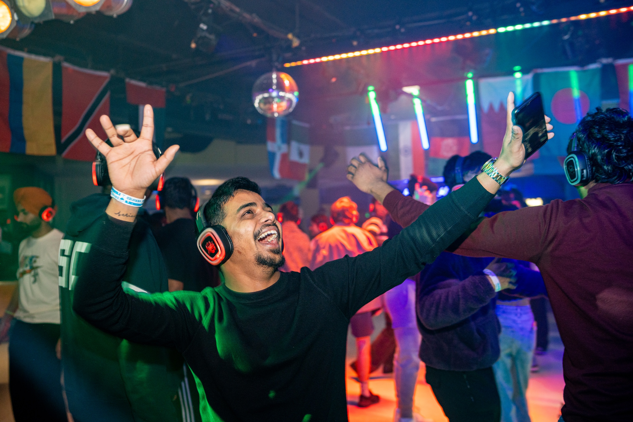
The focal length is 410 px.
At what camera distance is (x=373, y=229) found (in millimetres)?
6152

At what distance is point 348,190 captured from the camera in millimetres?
14398

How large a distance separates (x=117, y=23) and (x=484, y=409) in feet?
20.4

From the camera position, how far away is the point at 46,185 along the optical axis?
963cm

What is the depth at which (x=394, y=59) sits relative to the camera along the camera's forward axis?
620cm

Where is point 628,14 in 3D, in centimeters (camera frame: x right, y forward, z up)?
(357, 468, 225)

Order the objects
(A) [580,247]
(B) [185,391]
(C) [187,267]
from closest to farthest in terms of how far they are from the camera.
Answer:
(A) [580,247] < (B) [185,391] < (C) [187,267]

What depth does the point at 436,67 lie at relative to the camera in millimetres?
6699

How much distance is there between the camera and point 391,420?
3693 millimetres

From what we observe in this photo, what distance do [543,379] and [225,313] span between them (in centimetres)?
434

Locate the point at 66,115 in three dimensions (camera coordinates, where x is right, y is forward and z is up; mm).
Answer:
(-3318, 5438, 1264)

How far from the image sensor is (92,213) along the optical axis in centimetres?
192

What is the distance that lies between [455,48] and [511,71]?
3.92 ft

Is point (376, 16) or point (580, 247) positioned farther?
point (376, 16)

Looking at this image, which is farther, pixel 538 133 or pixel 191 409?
pixel 191 409

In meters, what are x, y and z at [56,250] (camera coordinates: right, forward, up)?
(-2.14, 3.36, -0.33)

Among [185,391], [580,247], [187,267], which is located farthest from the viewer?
[187,267]

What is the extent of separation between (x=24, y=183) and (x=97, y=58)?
4344 mm

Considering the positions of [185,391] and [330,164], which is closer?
[185,391]

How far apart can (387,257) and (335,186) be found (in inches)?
519

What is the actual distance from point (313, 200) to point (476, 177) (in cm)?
1334

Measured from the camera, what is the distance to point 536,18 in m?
4.64

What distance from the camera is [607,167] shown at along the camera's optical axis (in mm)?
1428
